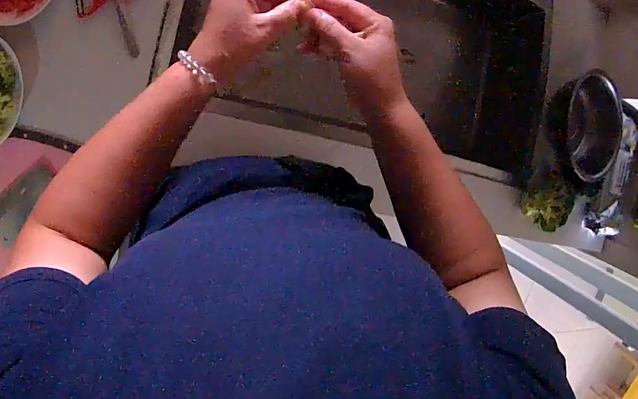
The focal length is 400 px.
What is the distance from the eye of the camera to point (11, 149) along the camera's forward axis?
19.73 inches

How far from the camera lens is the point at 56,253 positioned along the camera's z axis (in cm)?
25.0

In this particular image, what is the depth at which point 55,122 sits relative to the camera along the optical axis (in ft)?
1.69

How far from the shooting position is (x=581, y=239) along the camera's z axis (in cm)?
86.9

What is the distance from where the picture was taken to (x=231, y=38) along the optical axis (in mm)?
300

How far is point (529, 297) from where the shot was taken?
1868mm

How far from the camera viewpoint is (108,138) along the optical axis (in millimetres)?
287

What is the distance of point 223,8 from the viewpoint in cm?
29.8
